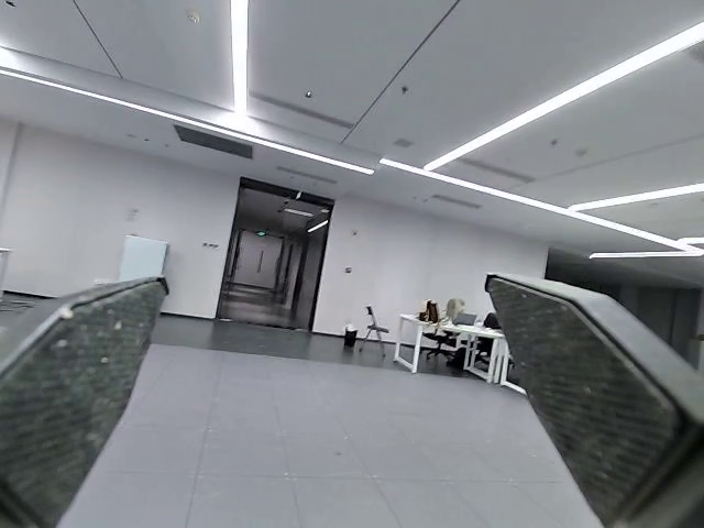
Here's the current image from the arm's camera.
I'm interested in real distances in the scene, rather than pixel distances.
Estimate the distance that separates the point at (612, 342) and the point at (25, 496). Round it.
0.11 meters
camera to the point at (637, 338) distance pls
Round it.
0.06 meters
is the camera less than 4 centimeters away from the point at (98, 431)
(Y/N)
N
